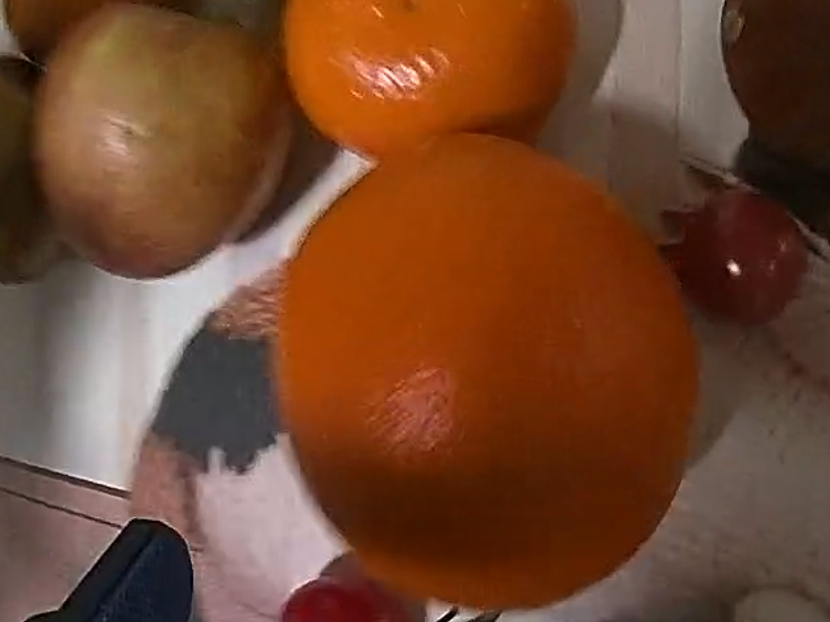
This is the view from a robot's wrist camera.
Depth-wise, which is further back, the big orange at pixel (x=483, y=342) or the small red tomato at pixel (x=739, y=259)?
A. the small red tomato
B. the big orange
A
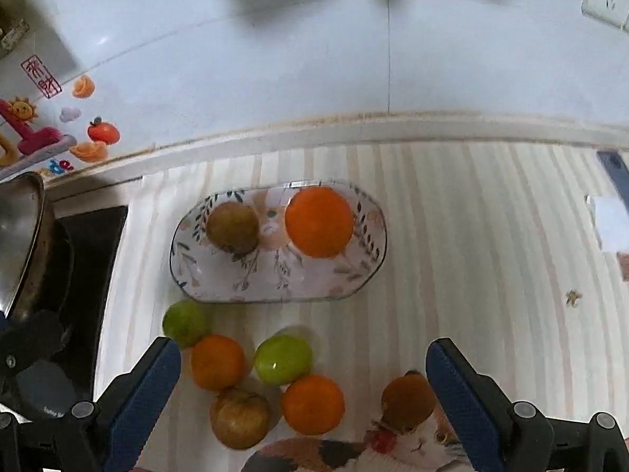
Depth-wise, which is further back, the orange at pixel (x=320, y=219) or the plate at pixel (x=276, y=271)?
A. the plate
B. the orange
A
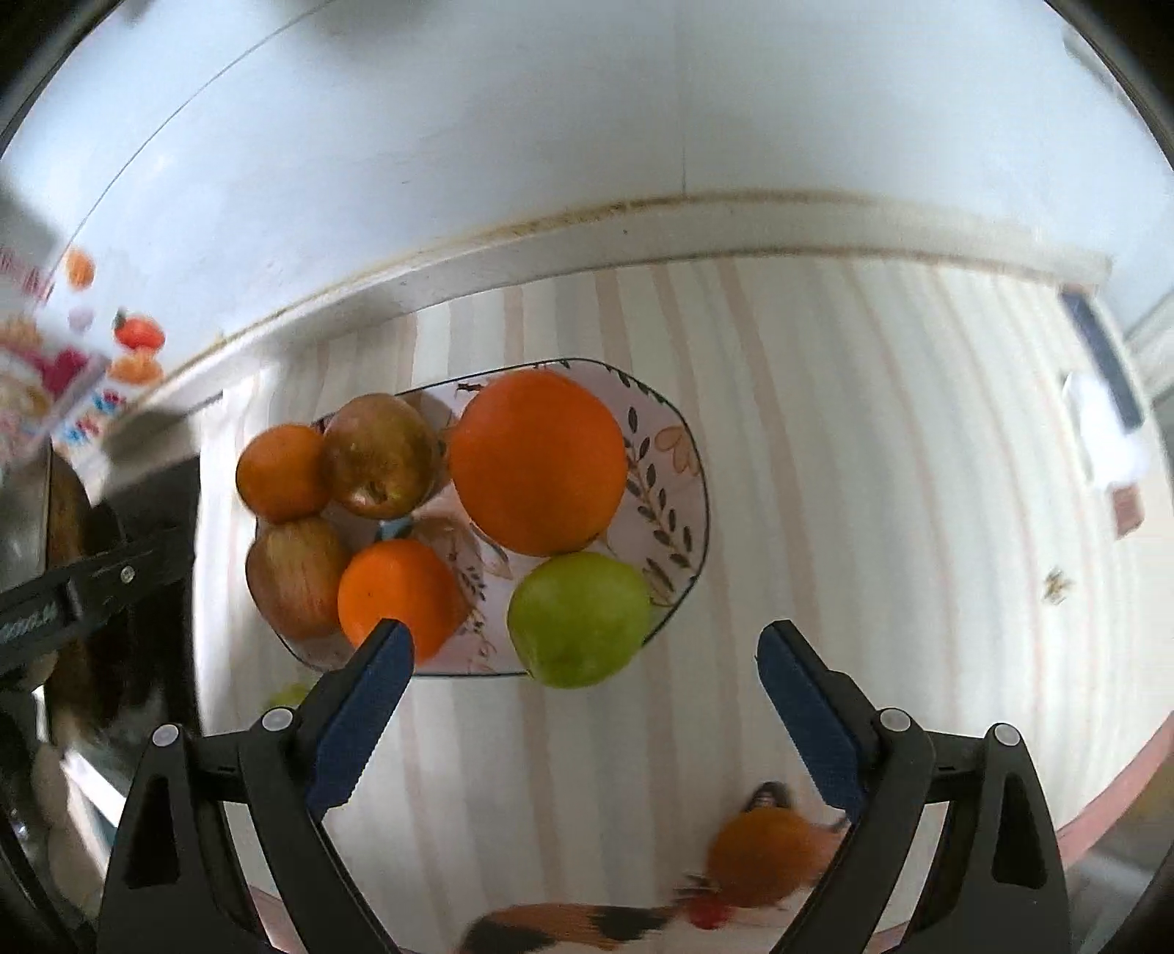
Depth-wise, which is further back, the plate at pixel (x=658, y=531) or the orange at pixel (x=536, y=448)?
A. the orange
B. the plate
B
